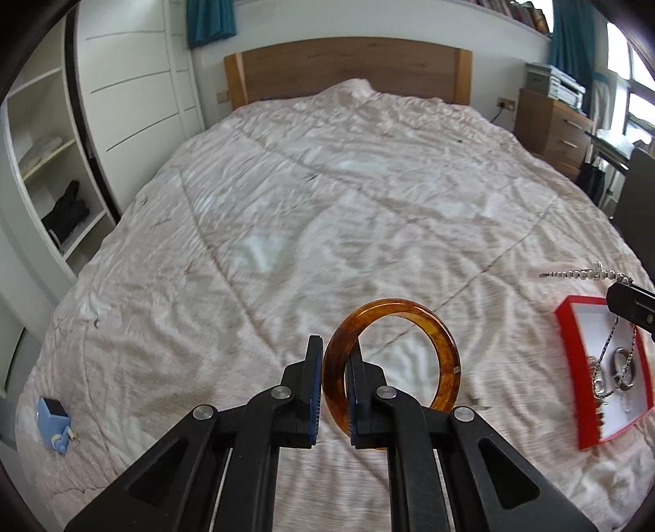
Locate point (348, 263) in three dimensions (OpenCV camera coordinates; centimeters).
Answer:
(2.2, -1.9, 33.1)

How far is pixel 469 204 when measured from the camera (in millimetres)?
426

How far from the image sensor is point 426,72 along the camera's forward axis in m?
1.090

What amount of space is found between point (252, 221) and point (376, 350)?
0.997 feet

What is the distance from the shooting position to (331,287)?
0.307 meters

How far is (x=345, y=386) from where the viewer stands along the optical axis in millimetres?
102

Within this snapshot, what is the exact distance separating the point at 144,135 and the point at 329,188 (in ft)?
3.645

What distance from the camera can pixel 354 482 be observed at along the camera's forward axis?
0.162 m

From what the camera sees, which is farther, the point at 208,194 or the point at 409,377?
the point at 208,194

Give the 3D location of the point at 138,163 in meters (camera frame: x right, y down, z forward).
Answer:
(-0.914, -0.542, 0.831)

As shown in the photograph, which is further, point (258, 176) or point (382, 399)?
point (258, 176)

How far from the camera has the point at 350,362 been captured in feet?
0.327

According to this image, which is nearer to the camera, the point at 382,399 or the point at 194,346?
the point at 382,399

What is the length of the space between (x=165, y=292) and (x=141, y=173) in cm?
99.8

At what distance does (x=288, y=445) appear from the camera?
0.219 feet

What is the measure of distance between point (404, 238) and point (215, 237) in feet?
1.037

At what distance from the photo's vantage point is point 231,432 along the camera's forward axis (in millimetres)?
63

